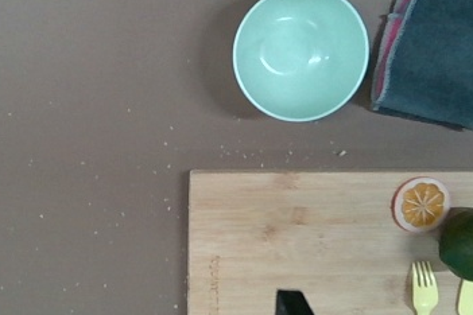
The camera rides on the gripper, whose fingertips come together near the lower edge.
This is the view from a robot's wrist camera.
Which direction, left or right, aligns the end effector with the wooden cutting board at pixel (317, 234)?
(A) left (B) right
B
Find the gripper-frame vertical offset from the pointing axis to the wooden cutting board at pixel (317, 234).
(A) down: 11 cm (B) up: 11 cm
A
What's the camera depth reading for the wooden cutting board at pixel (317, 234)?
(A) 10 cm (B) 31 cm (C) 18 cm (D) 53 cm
D
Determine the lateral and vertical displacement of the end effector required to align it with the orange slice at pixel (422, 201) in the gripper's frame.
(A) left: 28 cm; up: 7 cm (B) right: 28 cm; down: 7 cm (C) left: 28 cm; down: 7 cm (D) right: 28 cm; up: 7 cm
B
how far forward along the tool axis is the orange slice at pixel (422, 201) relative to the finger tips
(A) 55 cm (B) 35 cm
B
